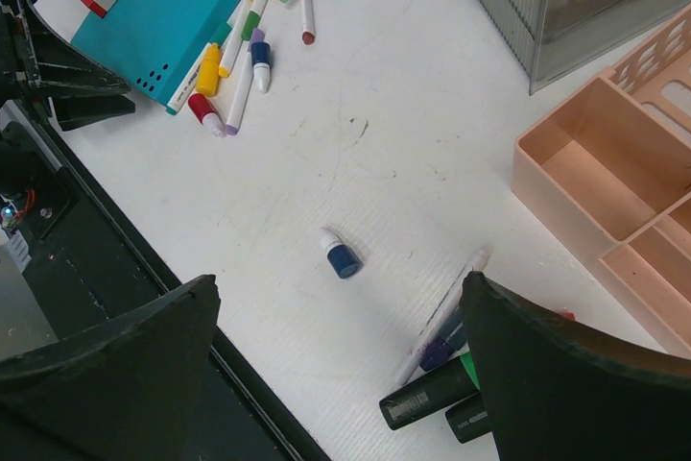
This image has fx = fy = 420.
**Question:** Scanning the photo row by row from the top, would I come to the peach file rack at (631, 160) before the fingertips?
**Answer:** Yes.

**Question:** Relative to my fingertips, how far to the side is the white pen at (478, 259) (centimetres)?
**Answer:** That's 10.7 cm right.

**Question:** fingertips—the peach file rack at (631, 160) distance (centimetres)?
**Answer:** 24.2 cm, roughly.

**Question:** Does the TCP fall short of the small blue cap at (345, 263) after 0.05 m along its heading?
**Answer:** Yes

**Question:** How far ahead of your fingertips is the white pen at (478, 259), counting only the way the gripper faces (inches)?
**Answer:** Approx. 4.3 in.

